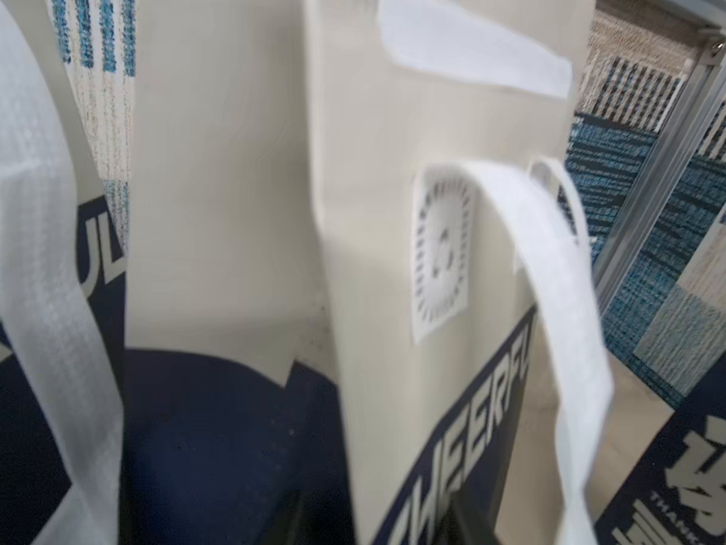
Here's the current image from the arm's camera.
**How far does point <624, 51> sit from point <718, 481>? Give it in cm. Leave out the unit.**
43.8

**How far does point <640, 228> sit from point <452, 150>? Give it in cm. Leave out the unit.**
61.7

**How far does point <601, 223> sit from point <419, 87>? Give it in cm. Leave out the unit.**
59.6

